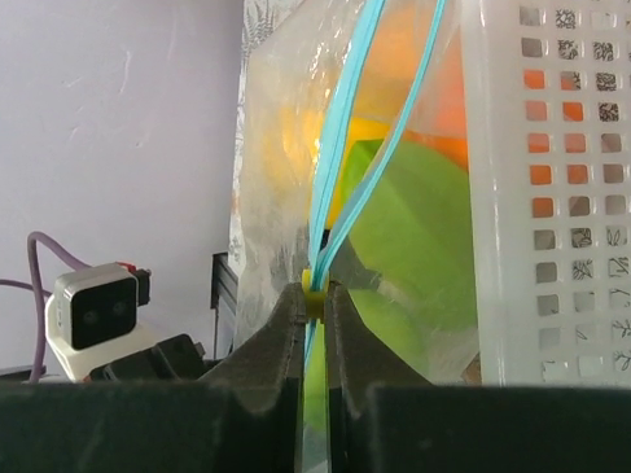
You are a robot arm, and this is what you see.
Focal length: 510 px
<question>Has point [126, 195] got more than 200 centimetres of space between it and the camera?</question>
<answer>no</answer>
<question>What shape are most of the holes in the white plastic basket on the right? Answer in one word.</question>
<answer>square</answer>
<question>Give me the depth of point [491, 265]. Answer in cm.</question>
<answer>16.1 centimetres</answer>
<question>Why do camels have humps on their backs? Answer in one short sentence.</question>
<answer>Camels store fat in their humps to use when food is scarce.</answer>
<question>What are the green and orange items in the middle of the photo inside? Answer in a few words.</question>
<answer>a clear plastic bag</answer>
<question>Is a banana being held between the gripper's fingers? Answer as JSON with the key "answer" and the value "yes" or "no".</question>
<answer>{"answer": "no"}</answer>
